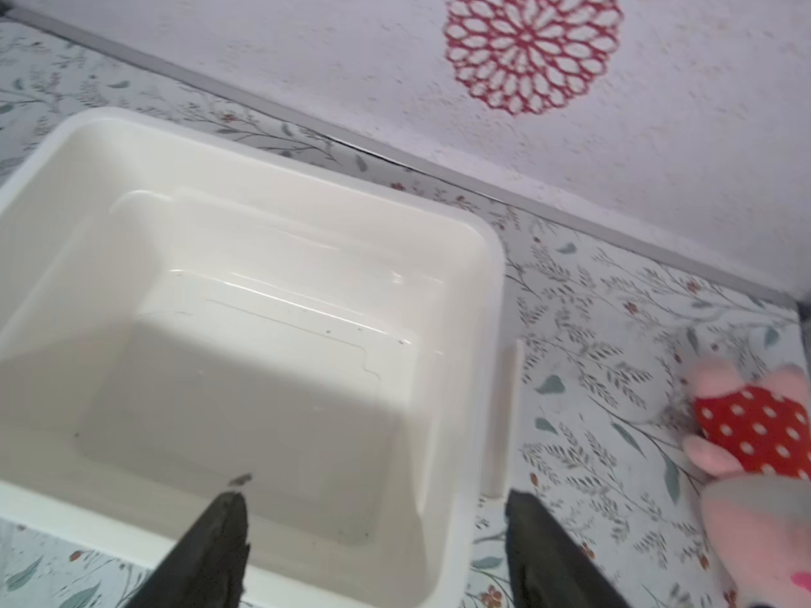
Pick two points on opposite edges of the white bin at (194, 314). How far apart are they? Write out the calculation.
Actual size ≈ 23.7 cm
Opposite edges: (121, 557), (255, 151)
Apparent size = sqrt((255 - 121)^2 + (557 - 151)^2) = 428 px
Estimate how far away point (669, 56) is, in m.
0.408
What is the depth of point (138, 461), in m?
0.363
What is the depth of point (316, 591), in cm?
19.2
